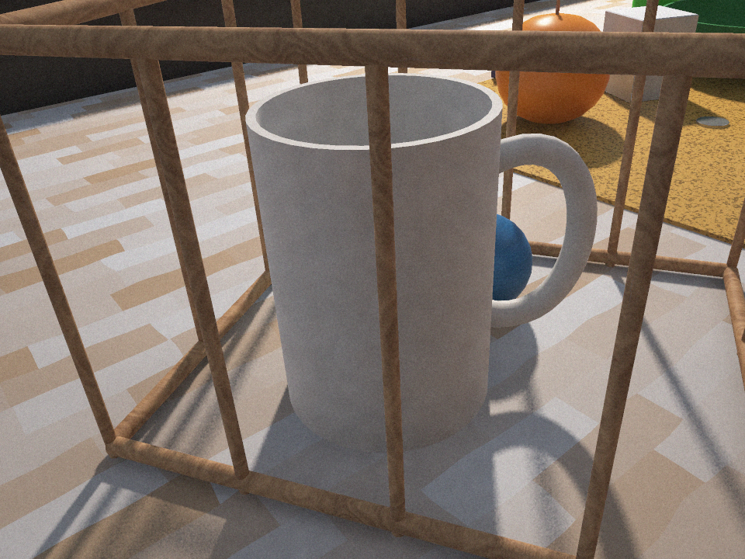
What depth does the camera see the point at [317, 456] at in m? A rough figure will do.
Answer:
0.22
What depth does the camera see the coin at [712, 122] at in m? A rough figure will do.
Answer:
0.46
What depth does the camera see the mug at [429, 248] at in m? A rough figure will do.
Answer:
0.18
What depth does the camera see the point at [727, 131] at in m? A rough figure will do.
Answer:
0.45
